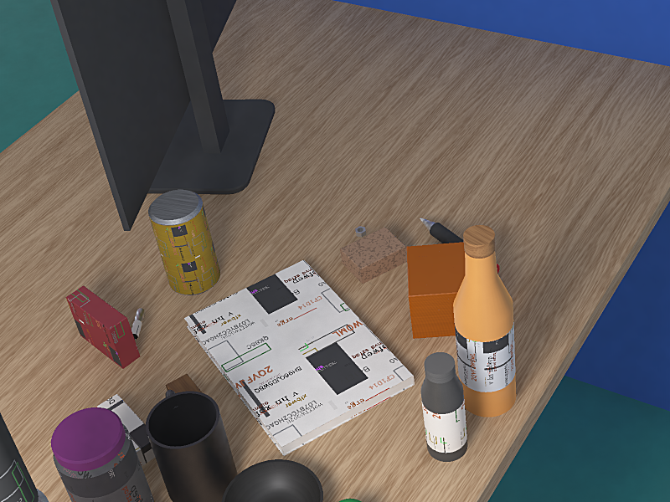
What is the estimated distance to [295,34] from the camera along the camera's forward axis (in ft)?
6.19

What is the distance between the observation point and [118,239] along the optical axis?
1.54 meters

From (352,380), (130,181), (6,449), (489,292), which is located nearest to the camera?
(6,449)

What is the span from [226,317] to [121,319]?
5.00 inches

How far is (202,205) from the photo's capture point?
138.1cm

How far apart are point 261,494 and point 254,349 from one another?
20.1 centimetres

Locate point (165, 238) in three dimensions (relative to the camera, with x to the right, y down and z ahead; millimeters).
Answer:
(-202, -15, 1377)

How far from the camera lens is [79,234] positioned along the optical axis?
156.0 centimetres

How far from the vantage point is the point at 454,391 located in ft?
3.73

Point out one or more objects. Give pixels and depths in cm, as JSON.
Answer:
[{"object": "bottle", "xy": [484, 329], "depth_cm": 114.7}]

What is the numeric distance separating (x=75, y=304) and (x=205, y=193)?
0.30 m

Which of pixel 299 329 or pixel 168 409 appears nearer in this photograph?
pixel 168 409

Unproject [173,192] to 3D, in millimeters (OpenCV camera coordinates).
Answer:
(-195, -70, 1400)

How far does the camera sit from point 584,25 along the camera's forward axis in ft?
5.65

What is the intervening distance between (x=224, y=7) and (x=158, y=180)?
0.992 ft

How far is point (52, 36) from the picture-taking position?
11.550 ft

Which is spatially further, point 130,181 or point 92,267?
point 92,267

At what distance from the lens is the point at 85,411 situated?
3.662 ft
